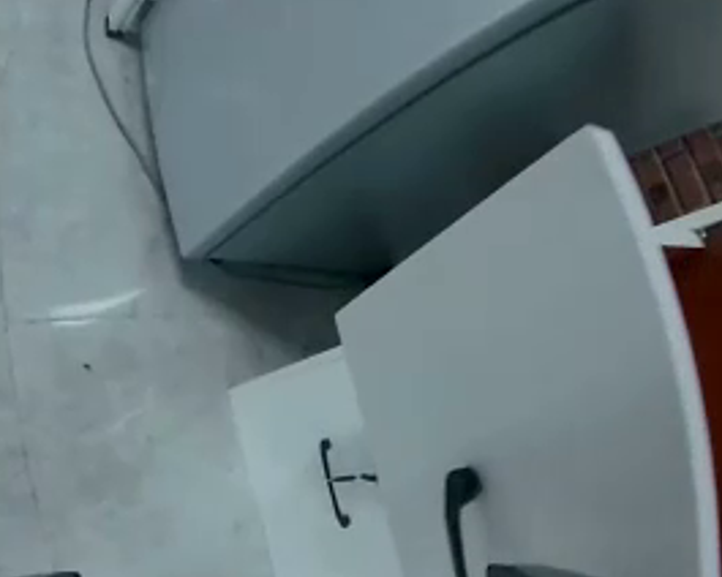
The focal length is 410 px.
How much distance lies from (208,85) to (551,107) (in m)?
0.471

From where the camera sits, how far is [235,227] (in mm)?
581

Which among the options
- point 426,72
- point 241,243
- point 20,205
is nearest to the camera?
point 426,72

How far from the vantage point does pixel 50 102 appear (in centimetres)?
56.8

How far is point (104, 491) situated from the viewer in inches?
16.46

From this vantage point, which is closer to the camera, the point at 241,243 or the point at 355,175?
the point at 355,175

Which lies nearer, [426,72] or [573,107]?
[426,72]

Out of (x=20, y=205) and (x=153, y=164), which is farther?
(x=153, y=164)

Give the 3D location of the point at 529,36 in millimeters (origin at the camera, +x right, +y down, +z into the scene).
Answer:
(165, -248, 380)

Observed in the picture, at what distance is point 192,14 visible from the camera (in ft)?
2.013

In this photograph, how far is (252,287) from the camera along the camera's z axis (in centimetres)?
76.6

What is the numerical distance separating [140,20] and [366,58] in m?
0.621

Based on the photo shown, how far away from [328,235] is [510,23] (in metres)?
0.439

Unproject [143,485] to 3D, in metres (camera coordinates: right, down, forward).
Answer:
(-0.291, 0.258, 0.462)

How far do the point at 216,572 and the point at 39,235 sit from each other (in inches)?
21.78

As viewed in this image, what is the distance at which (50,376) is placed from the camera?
0.425 meters

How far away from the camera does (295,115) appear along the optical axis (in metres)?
0.485

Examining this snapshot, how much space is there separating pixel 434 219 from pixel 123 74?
0.655 meters

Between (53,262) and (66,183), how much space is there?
0.141 m

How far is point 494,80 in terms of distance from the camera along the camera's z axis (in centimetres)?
43.4

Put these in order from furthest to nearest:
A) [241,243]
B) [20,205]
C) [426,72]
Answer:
[241,243] > [20,205] > [426,72]

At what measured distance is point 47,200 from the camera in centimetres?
51.2

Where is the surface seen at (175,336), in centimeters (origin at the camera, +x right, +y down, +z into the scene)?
(-28.7, 6.8, 60.0)
